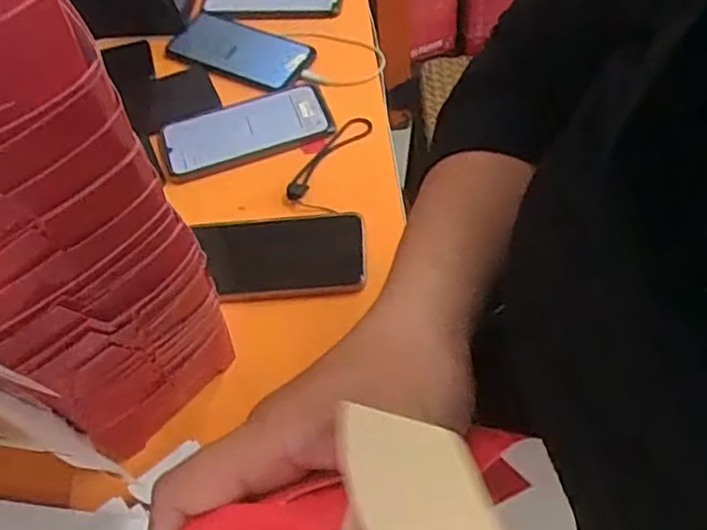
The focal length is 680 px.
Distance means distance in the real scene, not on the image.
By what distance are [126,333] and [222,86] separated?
1.335ft

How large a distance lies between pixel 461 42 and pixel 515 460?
1.640m

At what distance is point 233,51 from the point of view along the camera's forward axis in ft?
2.411

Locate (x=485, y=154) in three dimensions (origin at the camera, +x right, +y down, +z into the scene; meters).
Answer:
(0.062, -0.052, 0.318)

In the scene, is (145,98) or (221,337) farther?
(145,98)

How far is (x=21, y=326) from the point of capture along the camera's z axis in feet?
1.067

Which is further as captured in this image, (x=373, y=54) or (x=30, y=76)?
(x=373, y=54)

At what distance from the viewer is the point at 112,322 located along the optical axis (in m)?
0.367

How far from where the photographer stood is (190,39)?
29.92 inches

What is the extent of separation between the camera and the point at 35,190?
0.908 ft

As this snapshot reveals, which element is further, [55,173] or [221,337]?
[221,337]

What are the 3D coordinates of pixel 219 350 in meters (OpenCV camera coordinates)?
(-0.102, 0.065, 0.519)

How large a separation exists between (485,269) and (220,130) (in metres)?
0.473

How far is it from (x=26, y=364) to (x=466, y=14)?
151.4 cm

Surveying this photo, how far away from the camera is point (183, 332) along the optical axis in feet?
1.470

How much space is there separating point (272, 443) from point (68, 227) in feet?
0.493

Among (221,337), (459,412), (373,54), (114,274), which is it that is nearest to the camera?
(459,412)

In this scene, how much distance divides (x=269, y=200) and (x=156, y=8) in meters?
0.293

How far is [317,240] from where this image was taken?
0.613m

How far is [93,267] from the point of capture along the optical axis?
336 mm

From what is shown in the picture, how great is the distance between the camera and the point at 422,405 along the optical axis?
22.4 centimetres

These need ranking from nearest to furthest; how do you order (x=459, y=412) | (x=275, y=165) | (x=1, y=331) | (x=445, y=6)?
(x=459, y=412), (x=1, y=331), (x=275, y=165), (x=445, y=6)

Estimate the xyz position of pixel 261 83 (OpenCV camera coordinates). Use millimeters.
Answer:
(-98, -194, 722)
